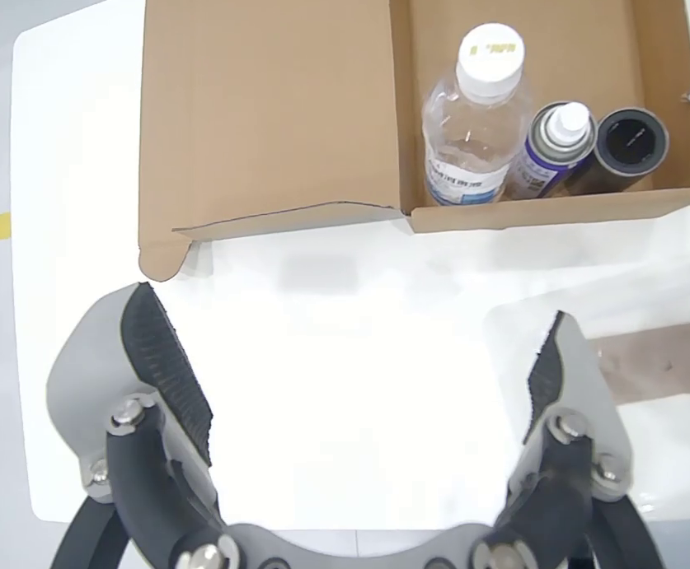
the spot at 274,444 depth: 0.382 m
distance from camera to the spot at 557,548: 0.061 m
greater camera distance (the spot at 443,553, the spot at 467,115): The spot at 467,115
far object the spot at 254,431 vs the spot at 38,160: The spot at 38,160
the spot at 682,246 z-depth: 0.308 m
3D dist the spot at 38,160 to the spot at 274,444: 0.432 m
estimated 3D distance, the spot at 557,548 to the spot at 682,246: 0.360 m
